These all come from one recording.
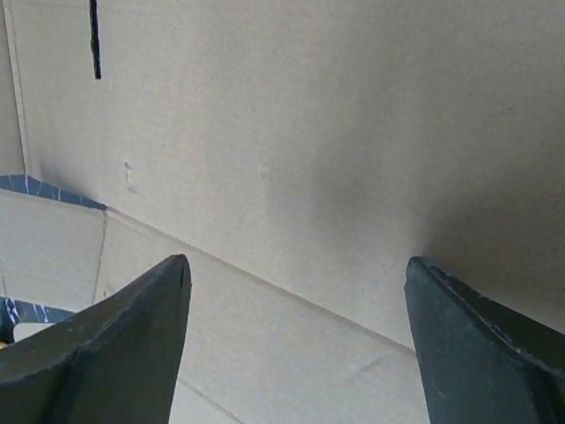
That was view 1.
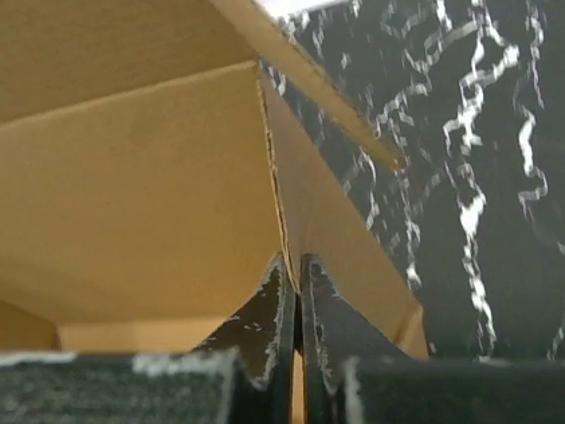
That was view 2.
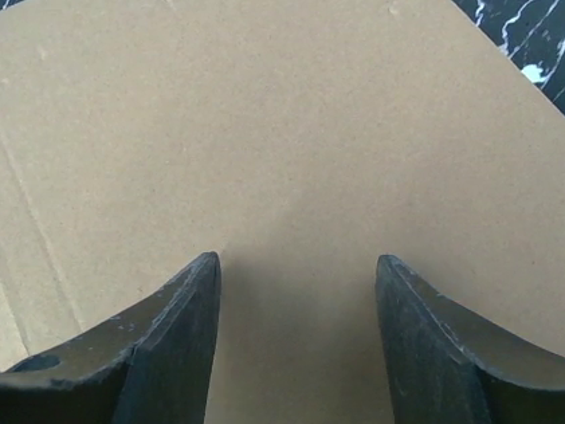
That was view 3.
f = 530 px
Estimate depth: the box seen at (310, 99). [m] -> The depth of the box seen at (310, 99) is 0.18 m.
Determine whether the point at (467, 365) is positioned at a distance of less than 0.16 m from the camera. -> Yes.
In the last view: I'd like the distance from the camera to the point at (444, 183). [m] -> The point at (444, 183) is at a depth of 0.17 m.
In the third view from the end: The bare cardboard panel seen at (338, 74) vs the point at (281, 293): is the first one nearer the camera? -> Yes.
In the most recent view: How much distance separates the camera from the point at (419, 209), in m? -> From where the picture was taken, the point at (419, 209) is about 0.16 m away.
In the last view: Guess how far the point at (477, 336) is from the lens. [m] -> The point at (477, 336) lies at roughly 0.09 m from the camera.
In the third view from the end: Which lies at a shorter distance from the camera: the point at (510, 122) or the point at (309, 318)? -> Of the point at (510, 122) and the point at (309, 318), the shallower in depth is the point at (510, 122).
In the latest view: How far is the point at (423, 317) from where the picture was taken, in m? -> Seen from the camera, the point at (423, 317) lies at a depth of 0.10 m.
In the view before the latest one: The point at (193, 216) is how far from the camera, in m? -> The point at (193, 216) lies at roughly 0.20 m from the camera.
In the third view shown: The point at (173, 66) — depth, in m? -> Relative to the camera, the point at (173, 66) sits at a depth of 0.19 m.
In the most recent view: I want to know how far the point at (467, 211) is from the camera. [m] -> The range from the camera to the point at (467, 211) is 0.16 m.
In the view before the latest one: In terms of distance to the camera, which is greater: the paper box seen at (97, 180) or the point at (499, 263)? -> Comparing how far the paper box seen at (97, 180) and the point at (499, 263) are from the camera, the farther is the point at (499, 263).
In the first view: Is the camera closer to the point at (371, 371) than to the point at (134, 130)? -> Yes.
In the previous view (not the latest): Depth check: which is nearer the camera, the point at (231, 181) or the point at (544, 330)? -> Of the two, the point at (231, 181) and the point at (544, 330), the one nearest the camera is the point at (231, 181).
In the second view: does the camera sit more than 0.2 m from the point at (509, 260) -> Yes.
